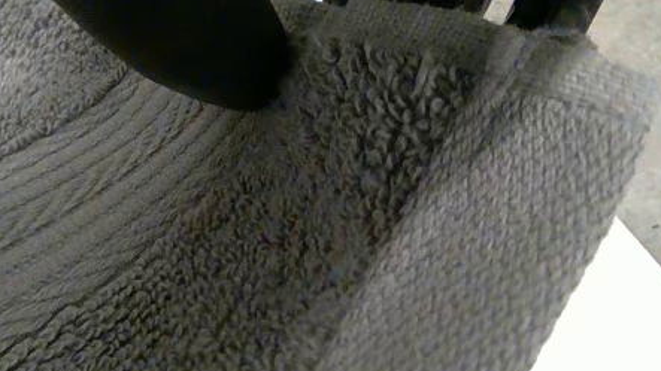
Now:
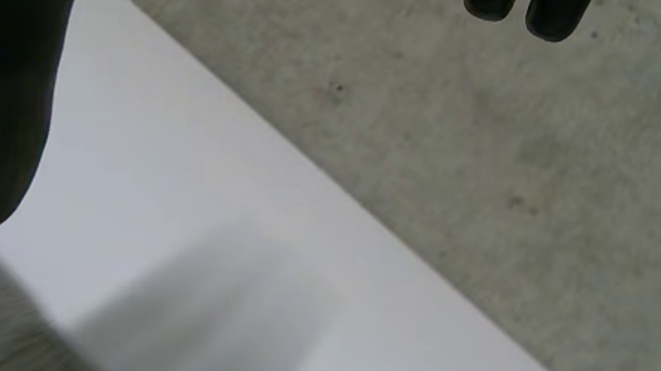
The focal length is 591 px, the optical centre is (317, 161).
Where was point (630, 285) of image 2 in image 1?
out of view
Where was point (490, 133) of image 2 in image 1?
out of view
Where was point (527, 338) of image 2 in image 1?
out of view
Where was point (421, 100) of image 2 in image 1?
out of view
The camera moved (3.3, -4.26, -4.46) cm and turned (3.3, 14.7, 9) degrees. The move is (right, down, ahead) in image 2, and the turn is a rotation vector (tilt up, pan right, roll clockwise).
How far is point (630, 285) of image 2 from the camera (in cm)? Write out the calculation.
Match in image 1: out of view, so can't triangulate
Depth by eye ~ 53.9 cm
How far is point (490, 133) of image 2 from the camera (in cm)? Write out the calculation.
Match in image 1: out of view, so can't triangulate
Depth by eye ~ 55.0 cm
